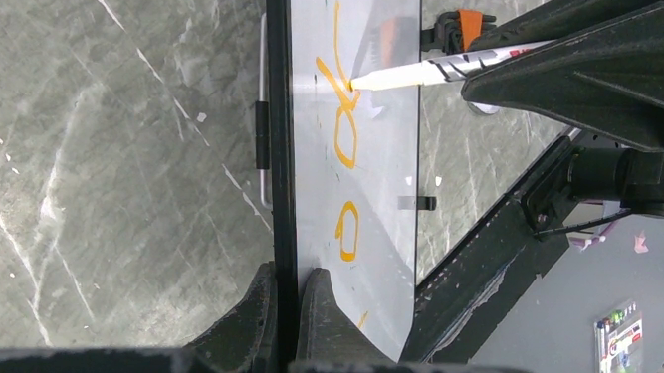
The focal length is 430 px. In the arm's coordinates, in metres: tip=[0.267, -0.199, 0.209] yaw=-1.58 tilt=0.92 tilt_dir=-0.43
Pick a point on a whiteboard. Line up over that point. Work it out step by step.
Whiteboard: at (353, 24)
Spot straight below the gripper: (184, 231)
Gap right in the picture: about 0.039 m
Gap up in the picture: about 0.102 m
Picture right, in the arm's axes = (cos(yaw), sin(yaw)) = (cos(-1.58), sin(-1.58)) = (-0.009, -1.000)
Picture up, in the arm's axes = (-sin(yaw), cos(yaw)) = (1.000, -0.009)
Move = gap right * picture right + gap up * picture up = 0.039 * (-0.009, -1.000) + 0.102 * (1.000, -0.009) = (0.102, -0.040) m
Goal = tip + move = (0.267, -0.199) + (0.102, -0.040) = (0.369, -0.239) m
Length of the move = sqrt(0.102^2 + (-0.040)^2) = 0.110 m
Lined up already (within 0.02 m)? 0.110 >= 0.02, so no
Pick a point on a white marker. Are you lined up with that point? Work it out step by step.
White marker: at (448, 69)
Spot straight below the gripper: (184, 231)
Gap right in the picture: about 0.059 m
Gap up in the picture: about 0.078 m
Picture right, in the arm's axes = (cos(yaw), sin(yaw)) = (cos(-1.58), sin(-1.58)) = (-0.009, -1.000)
Picture up, in the arm's axes = (-sin(yaw), cos(yaw)) = (1.000, -0.009)
Move = gap right * picture right + gap up * picture up = 0.059 * (-0.009, -1.000) + 0.078 * (1.000, -0.009) = (0.077, -0.060) m
Goal = tip + move = (0.267, -0.199) + (0.077, -0.060) = (0.344, -0.259) m
Length of the move = sqrt(0.077^2 + (-0.060)^2) = 0.098 m
Lined up (within 0.02 m)? 0.098 >= 0.02, so no
